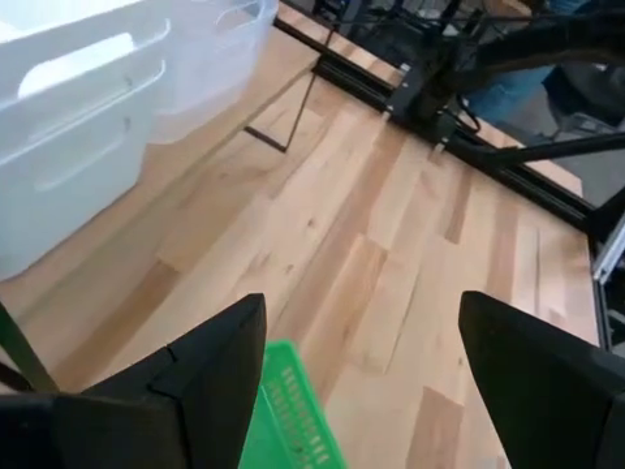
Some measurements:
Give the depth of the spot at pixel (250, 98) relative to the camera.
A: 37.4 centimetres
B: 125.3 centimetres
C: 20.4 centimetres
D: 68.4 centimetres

A

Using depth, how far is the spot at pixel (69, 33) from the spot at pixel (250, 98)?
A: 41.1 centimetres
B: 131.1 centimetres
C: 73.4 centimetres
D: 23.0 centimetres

D

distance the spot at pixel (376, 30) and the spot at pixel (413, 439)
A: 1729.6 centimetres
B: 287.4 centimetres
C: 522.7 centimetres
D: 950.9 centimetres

B

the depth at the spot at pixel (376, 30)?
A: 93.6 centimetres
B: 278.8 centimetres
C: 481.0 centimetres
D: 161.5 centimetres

B

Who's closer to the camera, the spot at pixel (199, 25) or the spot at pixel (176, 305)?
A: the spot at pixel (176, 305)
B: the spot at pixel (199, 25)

B

